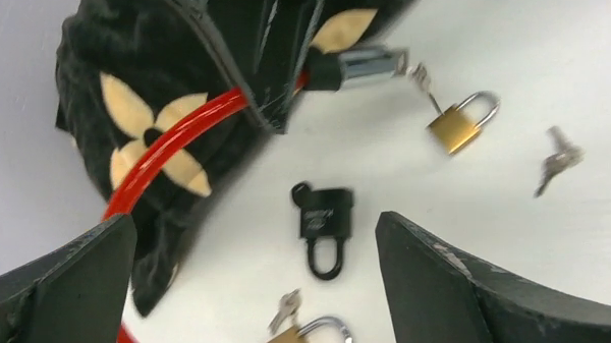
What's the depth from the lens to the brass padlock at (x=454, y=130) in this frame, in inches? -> The depth is 15.2in.
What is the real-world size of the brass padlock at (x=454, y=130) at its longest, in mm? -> Looks like 60mm.
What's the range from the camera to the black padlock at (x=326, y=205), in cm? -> 43.2cm.
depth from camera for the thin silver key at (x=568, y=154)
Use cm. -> 33.2cm.
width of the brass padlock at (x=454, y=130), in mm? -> About 32mm, judging by the image.
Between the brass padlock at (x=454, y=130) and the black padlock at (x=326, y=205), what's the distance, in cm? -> approx 13.5cm
